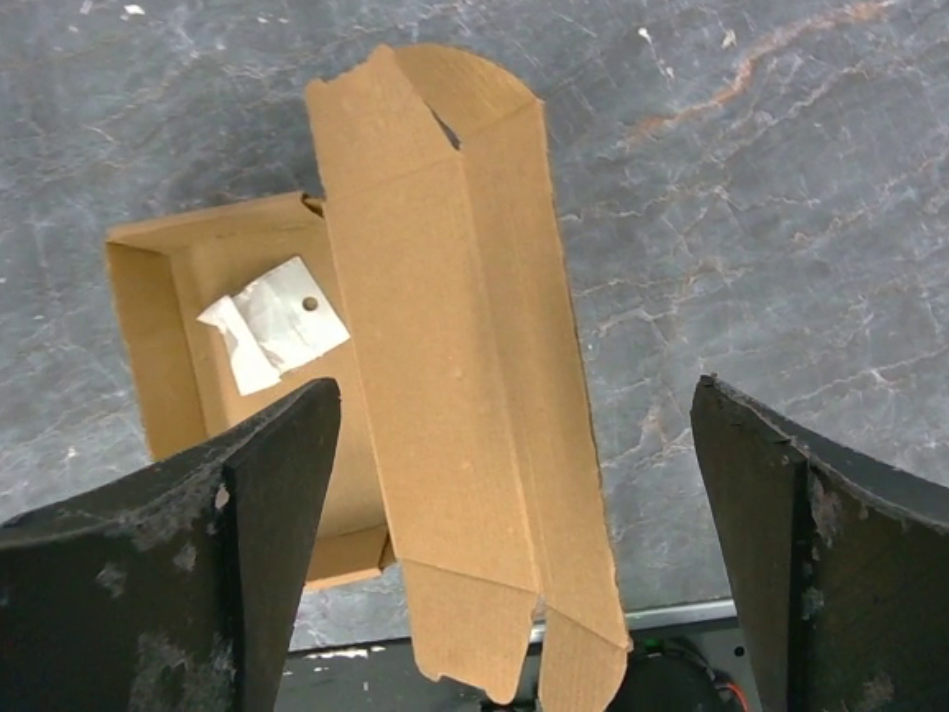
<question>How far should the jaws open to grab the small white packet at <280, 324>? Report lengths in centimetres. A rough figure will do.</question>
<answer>About 6 centimetres across.</answer>
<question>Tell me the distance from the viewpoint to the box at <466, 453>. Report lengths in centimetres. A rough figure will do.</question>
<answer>I'd say 26 centimetres.</answer>
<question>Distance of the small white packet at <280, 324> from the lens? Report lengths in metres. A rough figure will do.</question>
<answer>Around 0.34 metres.</answer>
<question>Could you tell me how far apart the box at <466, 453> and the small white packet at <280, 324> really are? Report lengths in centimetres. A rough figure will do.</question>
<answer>Around 14 centimetres, point to point.</answer>
